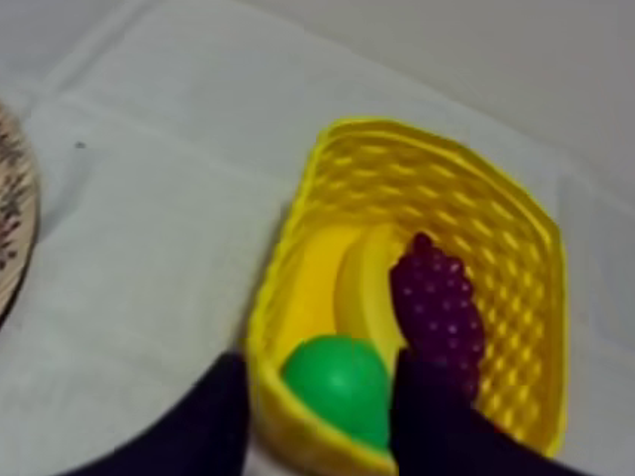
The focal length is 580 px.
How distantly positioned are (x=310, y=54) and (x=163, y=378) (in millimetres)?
345

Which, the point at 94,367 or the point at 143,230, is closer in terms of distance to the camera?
the point at 94,367

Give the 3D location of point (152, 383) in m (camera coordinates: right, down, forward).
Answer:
(-0.099, 0.087, 0.328)

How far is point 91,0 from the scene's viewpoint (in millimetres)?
493

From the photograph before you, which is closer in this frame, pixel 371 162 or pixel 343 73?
pixel 371 162

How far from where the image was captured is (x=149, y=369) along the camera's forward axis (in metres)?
0.332

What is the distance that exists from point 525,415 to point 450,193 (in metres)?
0.162

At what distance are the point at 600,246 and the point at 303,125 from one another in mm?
310

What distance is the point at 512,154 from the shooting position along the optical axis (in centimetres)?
55.2

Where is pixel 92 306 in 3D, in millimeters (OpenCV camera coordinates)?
(-141, 43, 342)

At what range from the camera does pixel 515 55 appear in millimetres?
524

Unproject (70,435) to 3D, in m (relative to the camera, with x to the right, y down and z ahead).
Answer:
(-0.142, 0.112, 0.295)

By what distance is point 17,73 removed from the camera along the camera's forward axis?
42.3 centimetres

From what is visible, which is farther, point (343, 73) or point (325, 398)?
point (343, 73)

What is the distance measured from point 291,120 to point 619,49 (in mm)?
325

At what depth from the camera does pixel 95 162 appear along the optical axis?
401 millimetres

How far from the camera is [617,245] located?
1.743 feet

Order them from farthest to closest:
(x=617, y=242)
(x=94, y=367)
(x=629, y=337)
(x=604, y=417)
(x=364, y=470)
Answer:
(x=617, y=242) → (x=629, y=337) → (x=604, y=417) → (x=94, y=367) → (x=364, y=470)

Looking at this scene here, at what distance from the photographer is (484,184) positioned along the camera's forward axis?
1.243ft

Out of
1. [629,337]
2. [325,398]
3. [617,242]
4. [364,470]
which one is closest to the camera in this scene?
[364,470]

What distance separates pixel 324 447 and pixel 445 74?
1.404ft

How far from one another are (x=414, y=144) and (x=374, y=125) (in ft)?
0.107

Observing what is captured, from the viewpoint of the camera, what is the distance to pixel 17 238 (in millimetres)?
337
